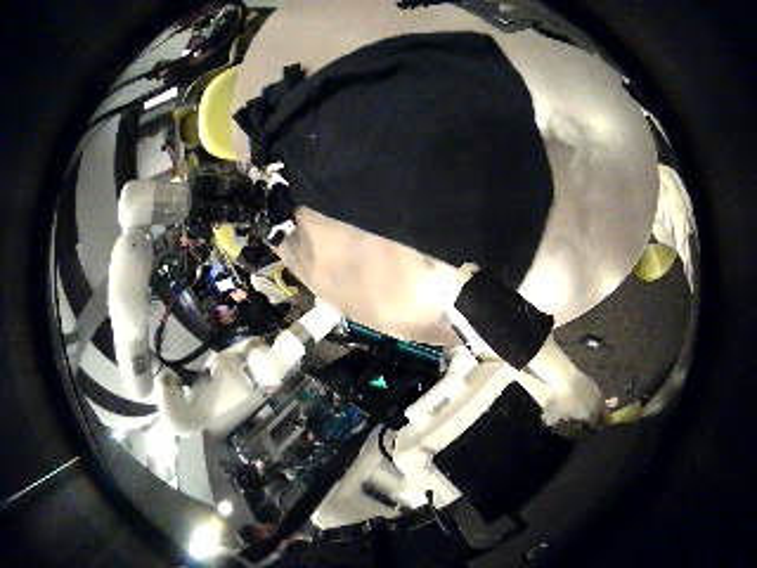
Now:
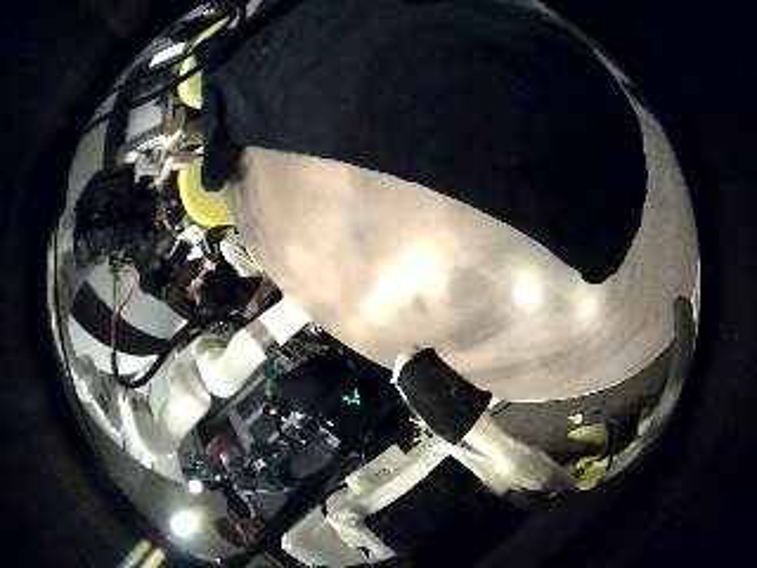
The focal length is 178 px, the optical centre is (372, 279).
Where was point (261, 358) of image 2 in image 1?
[302, 353]
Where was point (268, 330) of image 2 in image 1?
[307, 329]
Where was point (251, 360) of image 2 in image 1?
[294, 354]
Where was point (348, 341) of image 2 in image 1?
[371, 323]
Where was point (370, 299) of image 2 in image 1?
[379, 279]
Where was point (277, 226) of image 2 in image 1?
[313, 243]
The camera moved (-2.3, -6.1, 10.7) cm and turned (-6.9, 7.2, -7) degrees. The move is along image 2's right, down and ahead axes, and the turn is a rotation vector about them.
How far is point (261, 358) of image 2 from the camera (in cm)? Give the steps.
Same point in image 1: (302, 353)
Lens distortion: too large to triangulate
Depth: about 36.0 cm
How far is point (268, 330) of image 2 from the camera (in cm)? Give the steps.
Same point in image 1: (307, 329)
Lens distortion: too large to triangulate
Depth: about 38.0 cm
